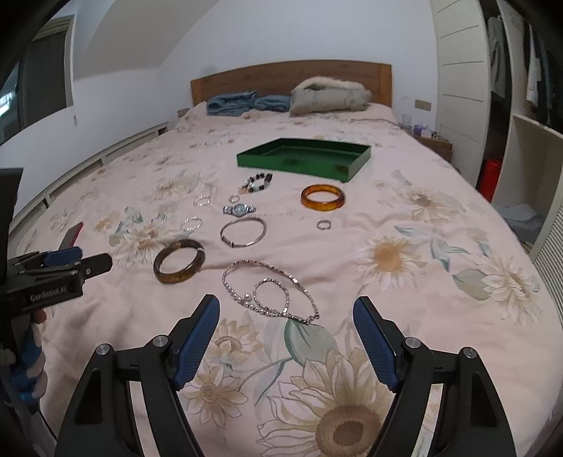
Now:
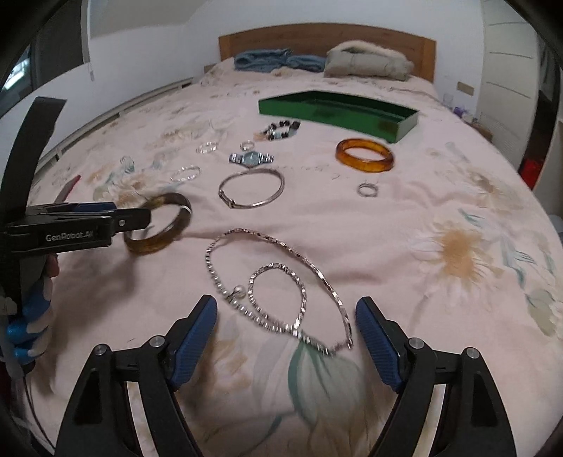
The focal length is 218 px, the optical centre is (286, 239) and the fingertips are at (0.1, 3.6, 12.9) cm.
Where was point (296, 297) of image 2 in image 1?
[283, 295]
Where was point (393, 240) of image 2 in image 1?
[341, 255]
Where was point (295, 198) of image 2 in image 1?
[274, 237]
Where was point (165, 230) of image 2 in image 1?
[189, 266]
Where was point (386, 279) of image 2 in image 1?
[336, 278]
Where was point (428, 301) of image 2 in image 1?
[365, 288]
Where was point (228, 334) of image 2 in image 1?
[245, 321]
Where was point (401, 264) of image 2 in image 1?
[345, 268]
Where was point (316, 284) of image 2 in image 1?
[293, 286]
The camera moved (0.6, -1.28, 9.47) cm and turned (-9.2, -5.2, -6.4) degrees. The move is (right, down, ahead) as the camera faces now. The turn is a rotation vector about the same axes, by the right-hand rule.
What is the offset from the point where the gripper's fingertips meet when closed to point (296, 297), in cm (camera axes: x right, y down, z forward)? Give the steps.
Match in image 1: (283, 295)
Lens distortion: small
With the camera's turn undone = (283, 295) rotated by (9.2, 5.2, 6.4) degrees = (298, 259)
Shift in y = 259 − 297 = -38 px
Pixels from centre = 259 − 239 = 20 px
Depth = (focal length × move down − pixels from centre × move ahead) ÷ shift = (218 × (-1.28) − 20 × 9.47) ÷ (-38) = (-279.04 − 189.4) ÷ (-38) = -468.44 ÷ (-38) = 12.3 cm
Right of the camera = (x − centre x) × depth ÷ focal length = (296 − 286) × 12.3 ÷ 218 = 0.6 cm
Down from the camera = (y − centre y) × depth ÷ focal length = (297 − 239) × 12.3 ÷ 218 = 3.3 cm
Offset = (right, down, depth) − fingertips = (0.6, 3.3, 12.3) − (0.1, 3.6, 12.9) = (0.5, -0.3, -0.6) cm
Would closing now pinch that exact spot? yes
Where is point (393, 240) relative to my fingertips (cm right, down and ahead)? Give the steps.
Match in image 1: (341, 255)
Lens distortion: too large to triangulate
Depth ≈ 14.9 cm
Right of the camera ≈ 8.0 cm
Down from the camera ≈ 0.1 cm
Offset = (right, down, depth) − fingertips = (8.0, 0.1, 14.9) − (0.1, 3.6, 12.9) = (7.9, -3.5, 2.0) cm
Would closing now pinch that exact spot? no
